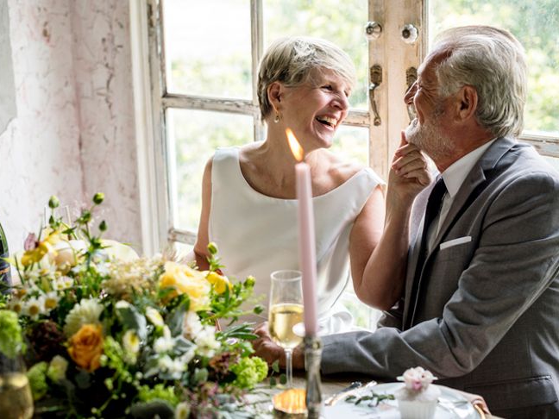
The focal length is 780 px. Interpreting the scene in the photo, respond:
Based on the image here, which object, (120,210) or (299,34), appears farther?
(120,210)

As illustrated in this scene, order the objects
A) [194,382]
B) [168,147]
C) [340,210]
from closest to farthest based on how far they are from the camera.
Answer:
[194,382] → [340,210] → [168,147]

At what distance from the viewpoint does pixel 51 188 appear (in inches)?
120

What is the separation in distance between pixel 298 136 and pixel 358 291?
1.48ft

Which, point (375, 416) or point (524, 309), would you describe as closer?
point (375, 416)

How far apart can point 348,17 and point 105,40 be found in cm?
105

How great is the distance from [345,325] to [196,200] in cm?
107

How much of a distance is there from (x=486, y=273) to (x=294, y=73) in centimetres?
80

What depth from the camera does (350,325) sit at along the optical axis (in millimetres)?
2131

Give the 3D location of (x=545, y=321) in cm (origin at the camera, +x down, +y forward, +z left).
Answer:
(24, 165, -57)

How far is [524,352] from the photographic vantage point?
1640mm

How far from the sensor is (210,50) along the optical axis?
2.78 metres

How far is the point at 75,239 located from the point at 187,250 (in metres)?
1.60

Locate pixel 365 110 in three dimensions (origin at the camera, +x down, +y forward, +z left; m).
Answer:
(-0.30, 2.39, -0.26)

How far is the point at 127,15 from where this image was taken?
2861mm

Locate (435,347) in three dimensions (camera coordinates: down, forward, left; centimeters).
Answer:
(28, 159, -32)

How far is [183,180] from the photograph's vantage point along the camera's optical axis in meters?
3.00

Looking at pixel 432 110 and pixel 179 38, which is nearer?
pixel 432 110

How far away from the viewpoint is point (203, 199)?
2331 mm

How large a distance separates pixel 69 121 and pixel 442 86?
5.84 ft

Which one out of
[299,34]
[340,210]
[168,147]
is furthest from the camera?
[168,147]

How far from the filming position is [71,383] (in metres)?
1.10

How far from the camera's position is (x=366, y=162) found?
2434 mm
